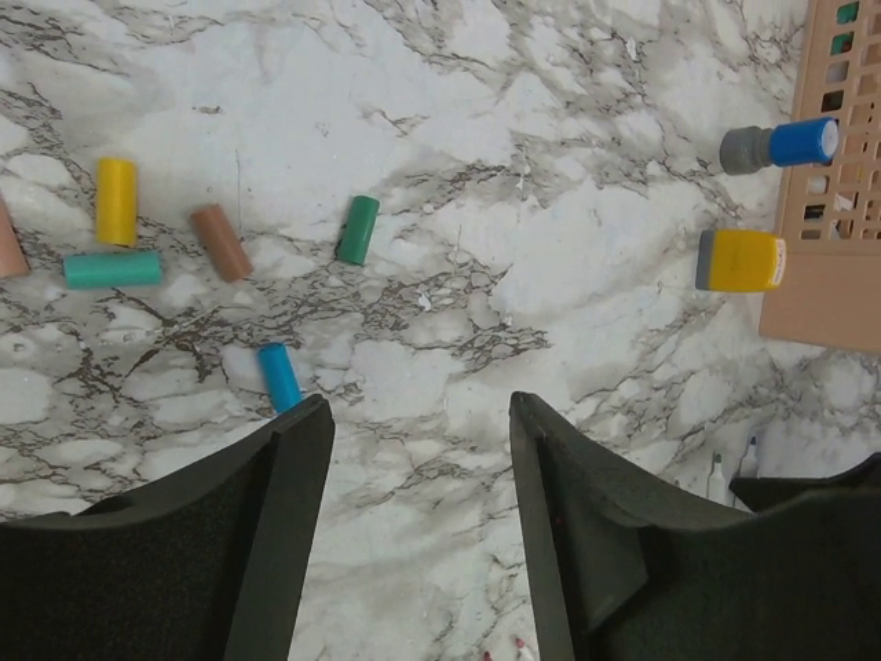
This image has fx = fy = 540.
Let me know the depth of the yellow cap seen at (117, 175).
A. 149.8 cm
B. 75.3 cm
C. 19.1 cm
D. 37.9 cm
C. 19.1 cm
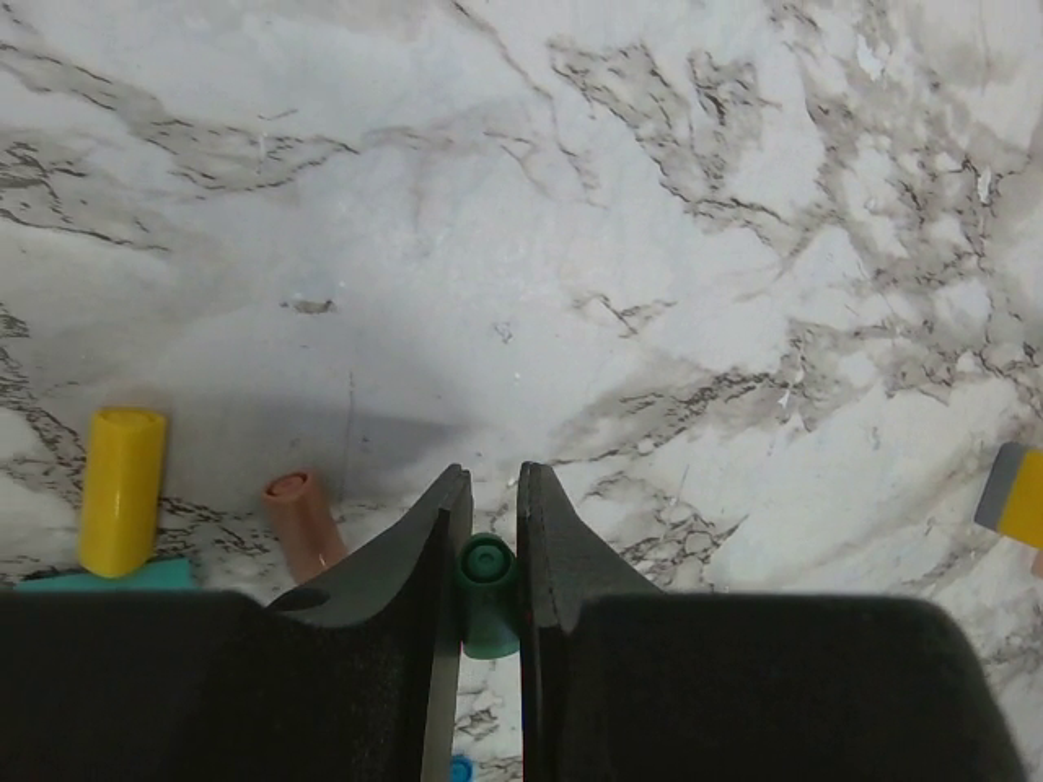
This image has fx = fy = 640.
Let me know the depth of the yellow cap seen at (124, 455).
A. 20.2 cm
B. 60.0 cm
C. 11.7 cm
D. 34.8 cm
C. 11.7 cm
